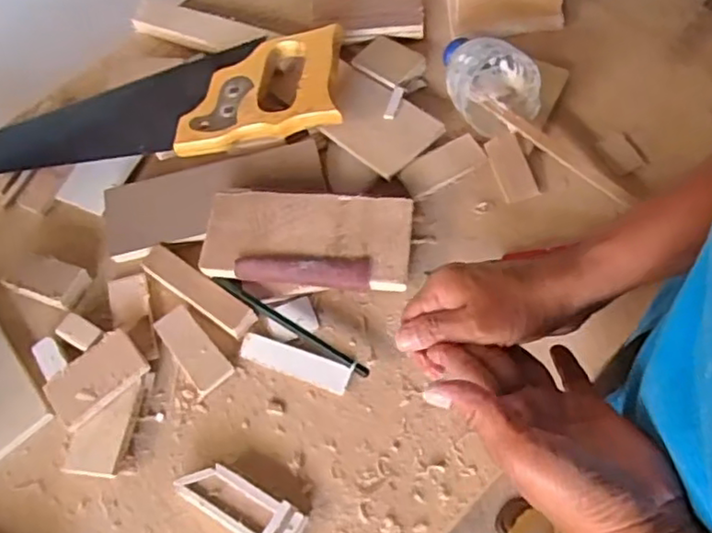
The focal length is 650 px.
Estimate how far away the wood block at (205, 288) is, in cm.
49.5
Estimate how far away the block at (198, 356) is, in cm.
48.1
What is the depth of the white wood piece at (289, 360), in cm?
46.7
